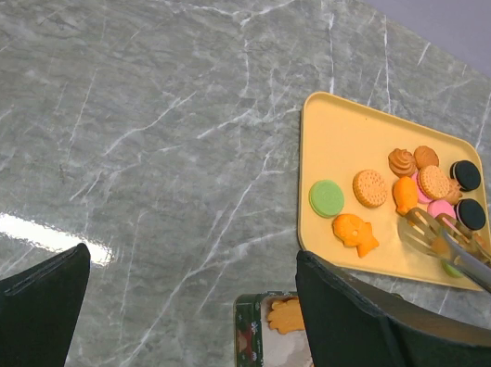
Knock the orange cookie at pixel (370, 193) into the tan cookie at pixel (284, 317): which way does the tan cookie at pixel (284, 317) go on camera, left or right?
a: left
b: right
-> a
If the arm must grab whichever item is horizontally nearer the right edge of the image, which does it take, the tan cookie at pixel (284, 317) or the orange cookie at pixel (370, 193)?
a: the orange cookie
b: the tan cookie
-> a
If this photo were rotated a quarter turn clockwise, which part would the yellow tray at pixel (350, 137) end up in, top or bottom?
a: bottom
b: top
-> a
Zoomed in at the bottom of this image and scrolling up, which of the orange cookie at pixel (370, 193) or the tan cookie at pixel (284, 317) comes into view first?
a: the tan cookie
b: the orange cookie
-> a
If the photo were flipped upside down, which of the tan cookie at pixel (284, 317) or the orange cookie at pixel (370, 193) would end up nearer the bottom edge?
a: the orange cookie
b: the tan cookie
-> a
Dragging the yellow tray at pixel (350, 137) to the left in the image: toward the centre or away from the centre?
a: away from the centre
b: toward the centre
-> b
